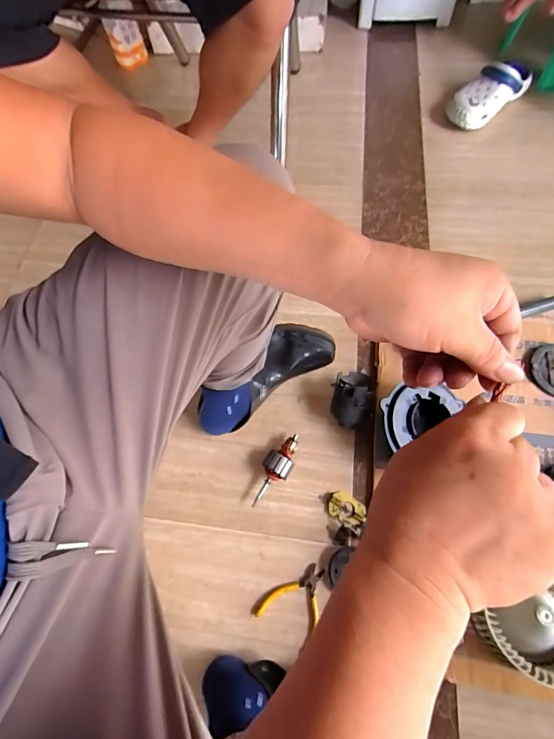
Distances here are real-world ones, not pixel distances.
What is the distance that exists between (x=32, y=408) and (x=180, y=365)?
131mm

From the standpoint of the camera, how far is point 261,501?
67.5 cm

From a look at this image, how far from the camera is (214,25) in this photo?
59.8 centimetres

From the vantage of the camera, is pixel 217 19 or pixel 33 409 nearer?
pixel 33 409

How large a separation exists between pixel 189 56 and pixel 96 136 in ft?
4.163

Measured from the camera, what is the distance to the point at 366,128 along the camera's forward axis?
3.506 feet

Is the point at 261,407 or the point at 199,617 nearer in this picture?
the point at 199,617

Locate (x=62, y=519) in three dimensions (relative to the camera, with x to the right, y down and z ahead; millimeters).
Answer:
(-169, 117, 304)

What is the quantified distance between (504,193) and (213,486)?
97.3cm

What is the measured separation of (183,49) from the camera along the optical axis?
1153 millimetres

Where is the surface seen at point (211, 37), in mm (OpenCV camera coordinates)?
(-111, -557, 613)

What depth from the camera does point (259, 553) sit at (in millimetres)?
647

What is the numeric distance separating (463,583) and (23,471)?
0.932 feet

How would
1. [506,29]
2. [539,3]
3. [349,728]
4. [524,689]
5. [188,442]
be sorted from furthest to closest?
[506,29] > [539,3] > [188,442] > [524,689] > [349,728]

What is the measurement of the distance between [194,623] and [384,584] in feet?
1.781

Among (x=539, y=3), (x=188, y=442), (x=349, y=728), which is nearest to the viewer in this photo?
(x=349, y=728)

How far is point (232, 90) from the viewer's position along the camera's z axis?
727 millimetres

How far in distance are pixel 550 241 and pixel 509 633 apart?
0.794 metres

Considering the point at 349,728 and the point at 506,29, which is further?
the point at 506,29

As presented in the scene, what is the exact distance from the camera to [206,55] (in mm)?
668

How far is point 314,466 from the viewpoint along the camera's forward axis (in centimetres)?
69.3

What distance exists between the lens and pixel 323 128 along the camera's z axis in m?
1.101

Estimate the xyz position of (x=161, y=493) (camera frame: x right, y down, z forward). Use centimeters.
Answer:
(-20.7, 22.0, 69.3)
